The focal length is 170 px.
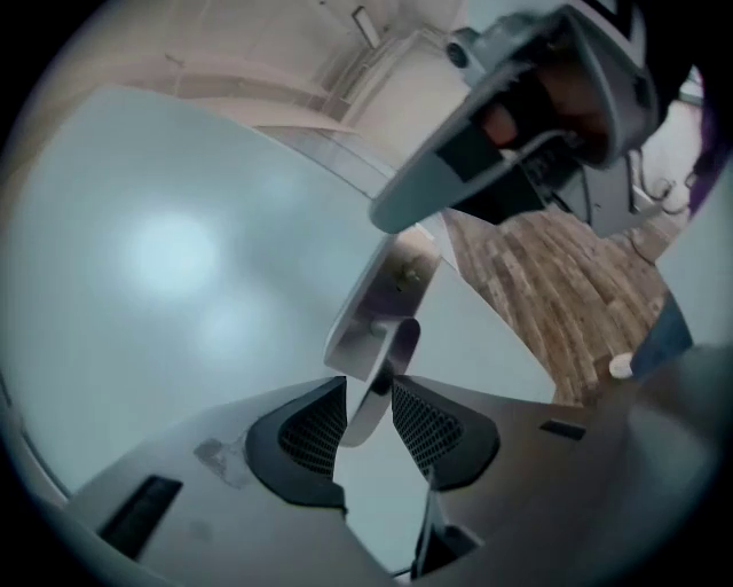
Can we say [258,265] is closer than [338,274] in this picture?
Yes

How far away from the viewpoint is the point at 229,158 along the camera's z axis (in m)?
0.667

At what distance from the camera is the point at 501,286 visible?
1.099m

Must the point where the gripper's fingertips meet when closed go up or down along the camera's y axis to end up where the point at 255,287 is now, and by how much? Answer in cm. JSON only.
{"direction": "up", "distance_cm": 7.0}

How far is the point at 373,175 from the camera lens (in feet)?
5.666

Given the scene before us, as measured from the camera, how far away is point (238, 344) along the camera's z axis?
0.397m

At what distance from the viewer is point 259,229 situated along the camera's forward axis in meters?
0.588

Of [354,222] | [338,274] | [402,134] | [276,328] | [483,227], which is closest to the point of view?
[276,328]

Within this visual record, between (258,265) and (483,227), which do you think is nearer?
(258,265)

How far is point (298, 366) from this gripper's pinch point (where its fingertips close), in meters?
0.442

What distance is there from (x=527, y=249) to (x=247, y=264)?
1700mm

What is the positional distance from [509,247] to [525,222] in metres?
0.291

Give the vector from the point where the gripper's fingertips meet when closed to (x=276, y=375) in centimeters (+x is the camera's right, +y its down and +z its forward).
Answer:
(-26.3, 17.5, 30.4)

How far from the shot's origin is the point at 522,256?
103.8 centimetres

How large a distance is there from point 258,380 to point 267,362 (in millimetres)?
53

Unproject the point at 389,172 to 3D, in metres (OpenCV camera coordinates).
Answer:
(0.308, -1.821, 2.311)

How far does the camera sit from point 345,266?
76.8 cm

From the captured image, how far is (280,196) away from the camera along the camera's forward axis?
750 millimetres

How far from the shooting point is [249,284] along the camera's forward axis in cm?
49.1

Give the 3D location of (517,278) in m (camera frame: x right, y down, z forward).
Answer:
(1.046, -0.102, 1.008)

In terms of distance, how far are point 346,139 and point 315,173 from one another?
2.029 metres

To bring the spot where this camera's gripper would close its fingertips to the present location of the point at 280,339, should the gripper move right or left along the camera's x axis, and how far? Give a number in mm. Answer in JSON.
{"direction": "left", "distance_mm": 275}

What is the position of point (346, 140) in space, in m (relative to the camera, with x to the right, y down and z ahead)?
(-0.365, -2.393, 2.193)

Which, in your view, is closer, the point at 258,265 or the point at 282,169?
the point at 258,265

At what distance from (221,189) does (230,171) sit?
18.8cm

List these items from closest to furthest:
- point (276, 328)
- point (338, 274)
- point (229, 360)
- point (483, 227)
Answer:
point (229, 360) < point (276, 328) < point (338, 274) < point (483, 227)

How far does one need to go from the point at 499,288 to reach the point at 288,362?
1.383 metres
